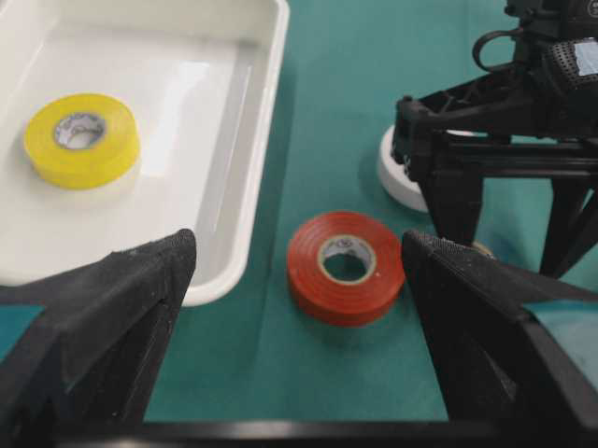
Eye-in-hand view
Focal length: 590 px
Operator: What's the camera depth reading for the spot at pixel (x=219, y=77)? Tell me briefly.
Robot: That's 479mm.
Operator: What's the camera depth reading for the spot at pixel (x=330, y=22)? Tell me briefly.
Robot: That's 531mm.
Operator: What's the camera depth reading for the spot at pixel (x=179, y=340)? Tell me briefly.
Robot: That's 349mm.
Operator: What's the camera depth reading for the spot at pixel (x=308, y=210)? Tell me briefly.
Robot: That's 409mm.
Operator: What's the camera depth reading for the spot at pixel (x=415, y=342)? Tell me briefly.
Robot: That's 358mm.
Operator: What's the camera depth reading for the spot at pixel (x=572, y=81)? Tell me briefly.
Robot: That's 256mm.
